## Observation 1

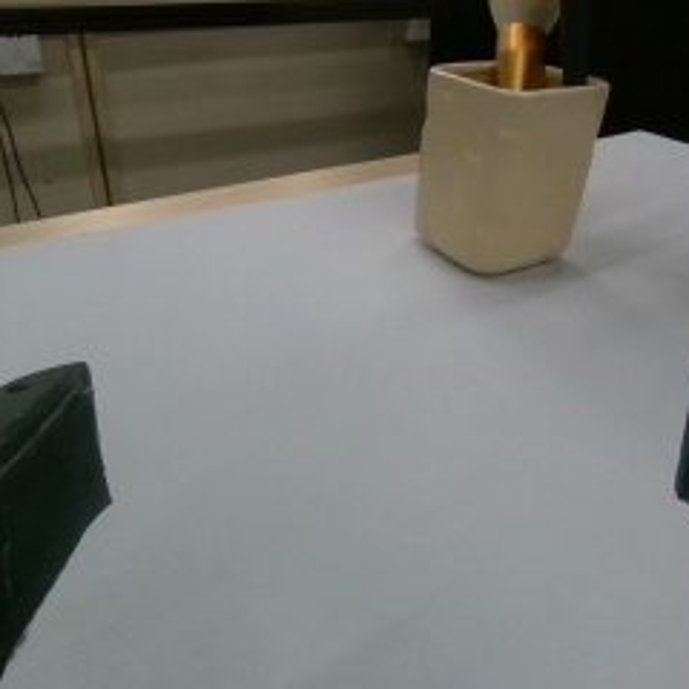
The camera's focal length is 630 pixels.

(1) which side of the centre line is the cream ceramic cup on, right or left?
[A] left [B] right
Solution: [B]
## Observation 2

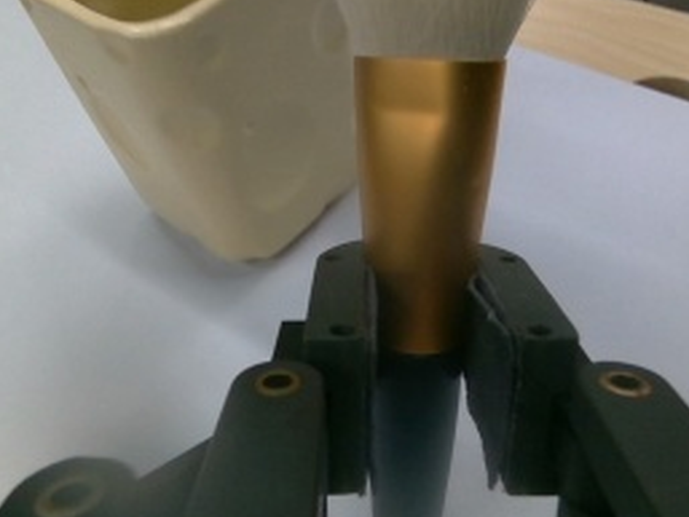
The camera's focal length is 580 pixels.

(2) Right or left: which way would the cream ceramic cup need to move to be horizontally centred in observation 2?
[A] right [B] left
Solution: [A]
